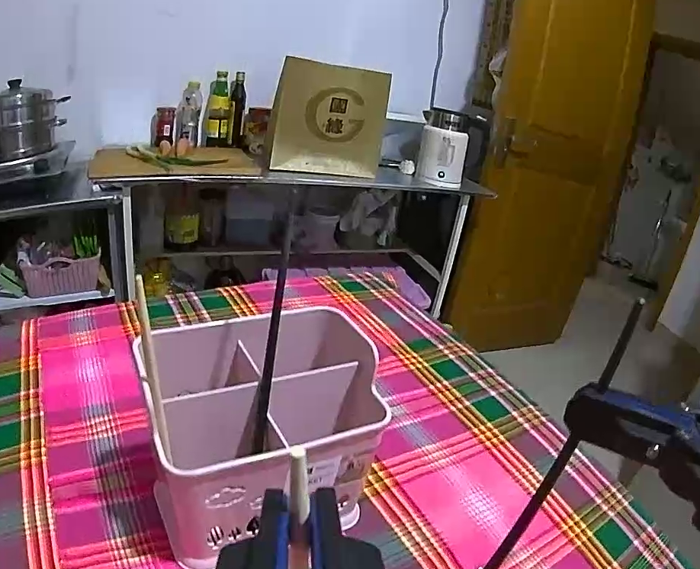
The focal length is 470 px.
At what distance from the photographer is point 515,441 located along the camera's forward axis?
1.471 feet

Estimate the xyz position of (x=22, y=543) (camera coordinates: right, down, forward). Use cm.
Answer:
(-23.8, 17.8, 24.0)

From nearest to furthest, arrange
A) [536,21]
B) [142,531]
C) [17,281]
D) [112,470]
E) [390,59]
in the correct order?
[142,531]
[112,470]
[17,281]
[536,21]
[390,59]

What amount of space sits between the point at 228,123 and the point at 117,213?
21.93 inches

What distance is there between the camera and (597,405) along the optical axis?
157 mm

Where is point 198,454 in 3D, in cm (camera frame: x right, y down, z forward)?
(-9.6, 10.6, 27.2)

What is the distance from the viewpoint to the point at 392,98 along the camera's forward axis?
1.70 meters

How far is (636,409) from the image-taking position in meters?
0.15

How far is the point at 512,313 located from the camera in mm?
1937

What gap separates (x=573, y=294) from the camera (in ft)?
6.97

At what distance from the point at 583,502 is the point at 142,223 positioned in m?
1.40

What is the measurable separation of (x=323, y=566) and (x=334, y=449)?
196 millimetres

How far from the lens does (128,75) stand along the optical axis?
4.213ft

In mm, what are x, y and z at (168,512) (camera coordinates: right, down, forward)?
(-132, 163, 293)

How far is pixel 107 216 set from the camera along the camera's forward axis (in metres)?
1.04

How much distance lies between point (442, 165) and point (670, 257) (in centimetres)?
325.3

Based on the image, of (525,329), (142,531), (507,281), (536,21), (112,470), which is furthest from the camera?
(525,329)

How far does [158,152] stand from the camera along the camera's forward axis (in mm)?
1228

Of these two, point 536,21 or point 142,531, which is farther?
point 536,21

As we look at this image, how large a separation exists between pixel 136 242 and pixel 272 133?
56.7 centimetres

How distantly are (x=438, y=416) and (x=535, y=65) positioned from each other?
56.29 inches

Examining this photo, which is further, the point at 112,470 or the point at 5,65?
the point at 5,65
